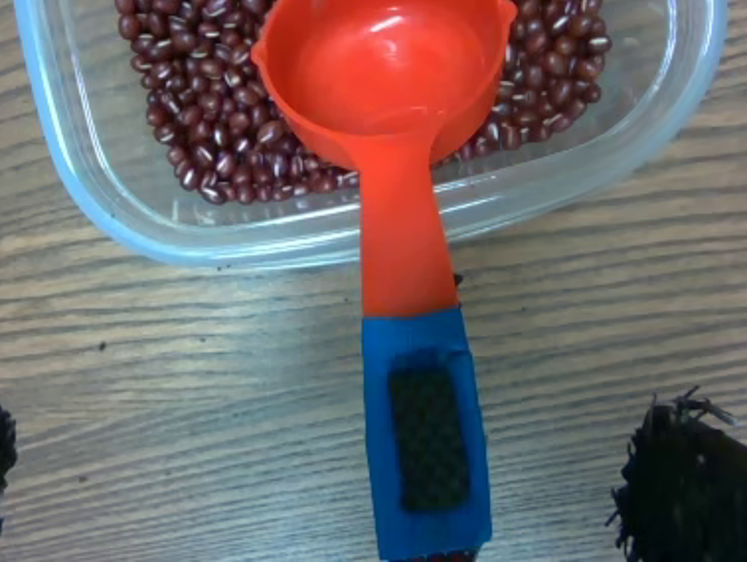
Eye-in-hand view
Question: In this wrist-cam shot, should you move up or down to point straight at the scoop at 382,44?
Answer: In the picture, up.

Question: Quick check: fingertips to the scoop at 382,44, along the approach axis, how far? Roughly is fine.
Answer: 5 inches in the pointing direction.

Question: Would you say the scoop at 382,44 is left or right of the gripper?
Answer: Right, that's it.

